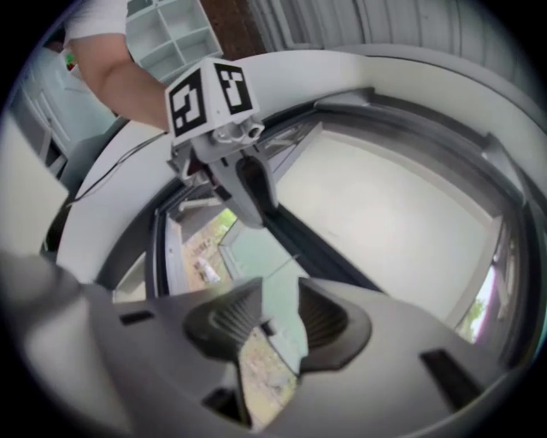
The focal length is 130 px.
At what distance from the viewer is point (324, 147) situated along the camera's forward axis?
0.508m

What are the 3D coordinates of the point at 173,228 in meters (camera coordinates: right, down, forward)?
(-0.396, 0.053, 0.419)

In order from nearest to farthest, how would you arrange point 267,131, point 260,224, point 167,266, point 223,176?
point 223,176, point 260,224, point 167,266, point 267,131

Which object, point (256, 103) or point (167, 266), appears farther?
point (167, 266)

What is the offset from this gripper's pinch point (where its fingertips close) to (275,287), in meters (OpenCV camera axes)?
(0.004, 0.201, 0.309)

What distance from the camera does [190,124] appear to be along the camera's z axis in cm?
8.7

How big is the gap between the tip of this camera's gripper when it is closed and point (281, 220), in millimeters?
94

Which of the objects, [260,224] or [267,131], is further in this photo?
[267,131]

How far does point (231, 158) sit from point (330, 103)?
0.585 m

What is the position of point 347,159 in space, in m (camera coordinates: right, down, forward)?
(0.273, -0.214, 0.436)

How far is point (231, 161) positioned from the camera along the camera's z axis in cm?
13.6

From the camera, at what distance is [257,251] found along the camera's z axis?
0.509m

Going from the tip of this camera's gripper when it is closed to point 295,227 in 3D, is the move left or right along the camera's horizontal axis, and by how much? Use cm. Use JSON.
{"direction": "right", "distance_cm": 3.3}

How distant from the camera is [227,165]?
0.434 feet

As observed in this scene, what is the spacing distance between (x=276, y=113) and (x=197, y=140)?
512 mm

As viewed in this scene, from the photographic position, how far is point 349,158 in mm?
432

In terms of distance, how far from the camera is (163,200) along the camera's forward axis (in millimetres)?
368

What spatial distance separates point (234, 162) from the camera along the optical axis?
14.0 cm

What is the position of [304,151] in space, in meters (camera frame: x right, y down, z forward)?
(0.131, -0.293, 0.554)

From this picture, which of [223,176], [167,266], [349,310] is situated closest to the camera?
[349,310]

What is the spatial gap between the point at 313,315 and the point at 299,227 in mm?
109

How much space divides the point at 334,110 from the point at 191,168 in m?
0.576

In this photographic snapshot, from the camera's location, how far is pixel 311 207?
0.452 m

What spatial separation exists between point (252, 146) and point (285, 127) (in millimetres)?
370

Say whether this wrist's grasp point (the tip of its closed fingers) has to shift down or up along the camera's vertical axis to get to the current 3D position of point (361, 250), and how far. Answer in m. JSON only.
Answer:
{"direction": "down", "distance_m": 0.048}

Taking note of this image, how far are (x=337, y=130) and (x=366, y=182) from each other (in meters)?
0.287

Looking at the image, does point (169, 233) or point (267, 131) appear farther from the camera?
point (267, 131)
